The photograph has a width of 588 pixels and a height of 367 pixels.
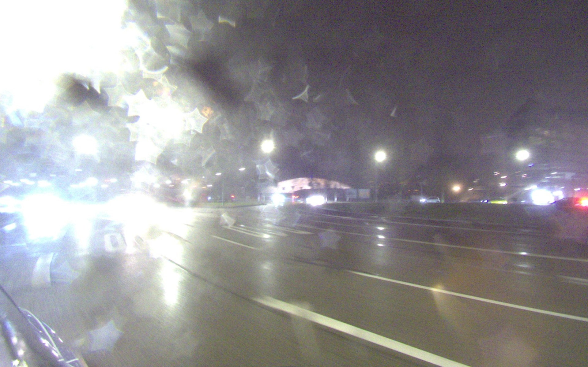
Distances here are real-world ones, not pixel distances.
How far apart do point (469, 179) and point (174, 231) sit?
69037 millimetres

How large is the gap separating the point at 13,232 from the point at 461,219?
18.7 m

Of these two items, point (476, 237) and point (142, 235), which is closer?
point (476, 237)

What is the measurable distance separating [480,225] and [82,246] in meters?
13.8

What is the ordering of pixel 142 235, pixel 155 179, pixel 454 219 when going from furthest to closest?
pixel 155 179 > pixel 454 219 > pixel 142 235

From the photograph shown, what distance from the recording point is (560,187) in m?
51.9

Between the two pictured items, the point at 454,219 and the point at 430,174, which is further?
the point at 430,174

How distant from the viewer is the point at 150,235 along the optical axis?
11.0m

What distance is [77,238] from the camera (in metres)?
10.0

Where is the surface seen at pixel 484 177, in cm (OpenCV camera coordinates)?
(4096, -104, 6434)

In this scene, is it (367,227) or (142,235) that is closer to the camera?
(142,235)

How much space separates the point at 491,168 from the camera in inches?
2535

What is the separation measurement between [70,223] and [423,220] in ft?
58.8

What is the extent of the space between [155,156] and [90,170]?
2944 centimetres

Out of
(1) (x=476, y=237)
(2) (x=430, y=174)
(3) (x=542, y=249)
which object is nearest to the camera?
(3) (x=542, y=249)

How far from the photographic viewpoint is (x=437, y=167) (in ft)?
226

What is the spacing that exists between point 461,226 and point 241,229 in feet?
28.8

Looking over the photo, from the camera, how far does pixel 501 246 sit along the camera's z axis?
807cm

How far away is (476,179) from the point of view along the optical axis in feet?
216

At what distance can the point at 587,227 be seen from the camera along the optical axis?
11046 millimetres

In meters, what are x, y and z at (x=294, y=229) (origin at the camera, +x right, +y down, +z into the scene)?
(0.20, 1.78, 11.78)

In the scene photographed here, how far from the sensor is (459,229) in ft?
38.5

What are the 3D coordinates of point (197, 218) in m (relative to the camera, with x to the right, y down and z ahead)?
(-5.52, 2.11, 18.24)
